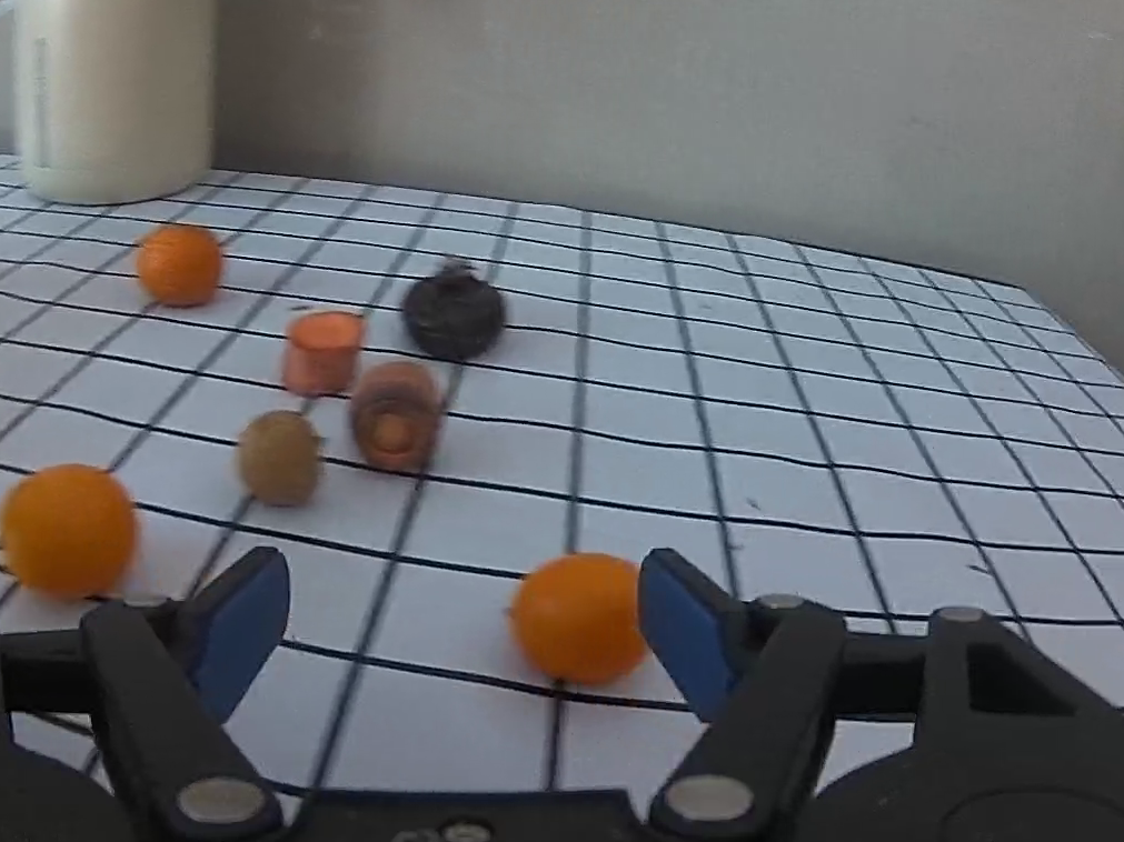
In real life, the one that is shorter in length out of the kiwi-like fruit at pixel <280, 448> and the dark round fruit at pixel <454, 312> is the kiwi-like fruit.
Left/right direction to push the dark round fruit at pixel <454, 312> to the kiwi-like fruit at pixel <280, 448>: left.
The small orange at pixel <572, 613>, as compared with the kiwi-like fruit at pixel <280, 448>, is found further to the right in the image.
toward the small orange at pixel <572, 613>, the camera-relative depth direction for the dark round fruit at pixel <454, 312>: closer
